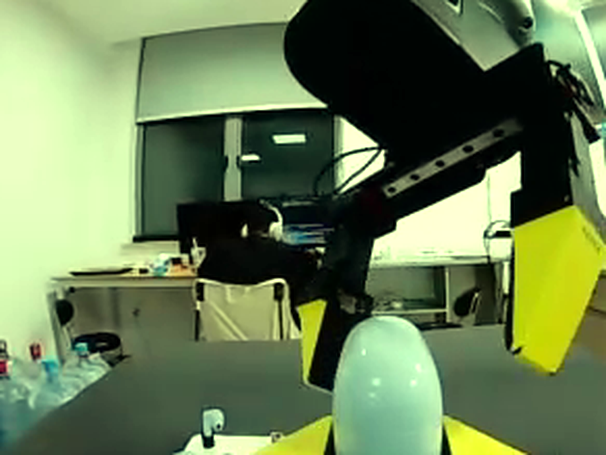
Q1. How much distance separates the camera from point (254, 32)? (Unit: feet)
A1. 9.8ft.

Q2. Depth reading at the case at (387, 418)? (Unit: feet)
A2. 0.3ft.

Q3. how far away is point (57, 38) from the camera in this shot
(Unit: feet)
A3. 7.9ft.

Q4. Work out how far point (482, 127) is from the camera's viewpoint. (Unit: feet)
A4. 0.5ft.

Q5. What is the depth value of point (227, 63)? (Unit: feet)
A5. 9.9ft.

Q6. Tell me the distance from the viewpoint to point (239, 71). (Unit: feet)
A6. 9.9ft.

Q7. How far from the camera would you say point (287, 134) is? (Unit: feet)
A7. 9.8ft.

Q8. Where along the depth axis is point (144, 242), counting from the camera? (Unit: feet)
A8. 9.9ft.

